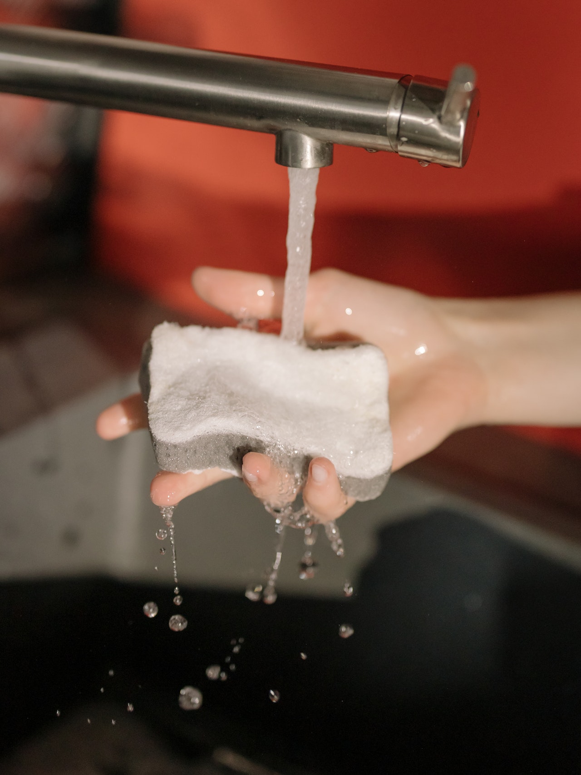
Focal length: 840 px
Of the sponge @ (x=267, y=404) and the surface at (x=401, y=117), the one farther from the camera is the sponge @ (x=267, y=404).
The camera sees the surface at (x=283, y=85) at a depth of 277 mm.
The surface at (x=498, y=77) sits 380 mm from the camera.
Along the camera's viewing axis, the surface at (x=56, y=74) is 293 mm out.
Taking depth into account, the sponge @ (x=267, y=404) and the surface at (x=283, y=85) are 138 mm apart.
